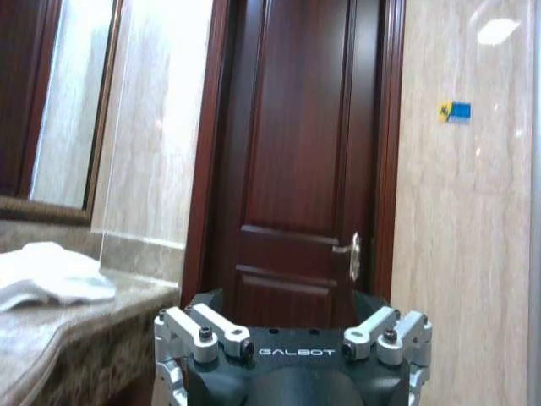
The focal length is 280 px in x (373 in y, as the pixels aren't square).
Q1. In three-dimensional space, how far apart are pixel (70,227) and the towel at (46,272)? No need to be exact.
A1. 40 cm

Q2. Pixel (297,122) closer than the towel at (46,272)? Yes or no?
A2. no

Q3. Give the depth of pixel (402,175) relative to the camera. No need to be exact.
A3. 109 cm

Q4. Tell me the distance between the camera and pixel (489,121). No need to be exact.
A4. 109 cm

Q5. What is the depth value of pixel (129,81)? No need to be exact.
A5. 122 cm

